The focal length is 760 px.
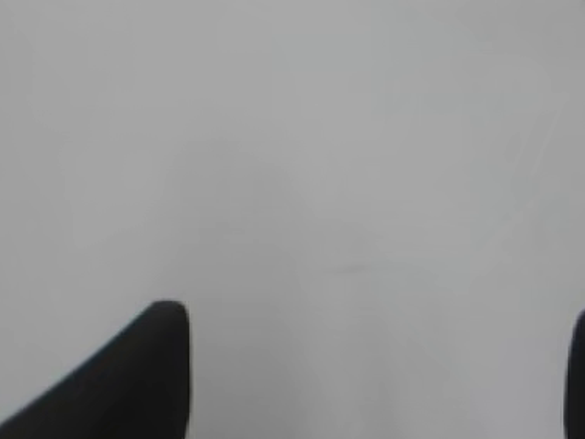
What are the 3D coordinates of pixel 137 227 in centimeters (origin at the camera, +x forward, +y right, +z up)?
(37.5, -7.3, -0.3)

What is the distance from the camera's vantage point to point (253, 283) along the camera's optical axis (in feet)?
1.131

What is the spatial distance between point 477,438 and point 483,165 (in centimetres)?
13.3

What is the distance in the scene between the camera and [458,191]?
35.6cm

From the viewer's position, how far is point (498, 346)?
30.8 centimetres

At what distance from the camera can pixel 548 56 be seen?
1.318 ft

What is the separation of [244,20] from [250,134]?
97mm

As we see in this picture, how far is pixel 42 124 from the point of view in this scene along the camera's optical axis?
43.0 centimetres

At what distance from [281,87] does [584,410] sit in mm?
344

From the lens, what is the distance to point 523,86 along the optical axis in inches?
15.42

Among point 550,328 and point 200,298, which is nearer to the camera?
point 550,328

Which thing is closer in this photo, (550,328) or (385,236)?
(550,328)

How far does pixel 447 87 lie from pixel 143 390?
33.2cm

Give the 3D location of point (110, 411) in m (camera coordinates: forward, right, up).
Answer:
(0.090, -0.020, -0.021)

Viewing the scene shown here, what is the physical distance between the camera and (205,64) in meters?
0.441

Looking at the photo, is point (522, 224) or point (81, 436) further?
point (522, 224)

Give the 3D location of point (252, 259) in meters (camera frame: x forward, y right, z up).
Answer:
(0.353, -0.018, -0.018)

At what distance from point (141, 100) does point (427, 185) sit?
0.561ft

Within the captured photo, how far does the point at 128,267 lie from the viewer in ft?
1.186

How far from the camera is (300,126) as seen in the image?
1.309 ft

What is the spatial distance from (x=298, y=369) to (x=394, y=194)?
3.79 inches
